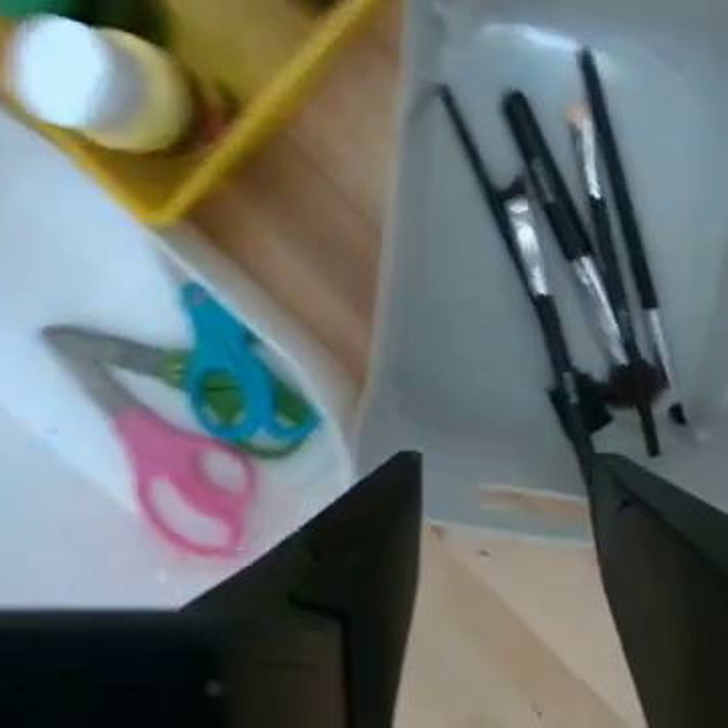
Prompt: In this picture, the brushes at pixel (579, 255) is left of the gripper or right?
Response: With respect to the fingers, the brushes at pixel (579, 255) is located on the right.

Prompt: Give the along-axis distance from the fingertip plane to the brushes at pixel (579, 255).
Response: Only counting the approach direction, the brushes at pixel (579, 255) is forward of the fingertip plane by 165mm.

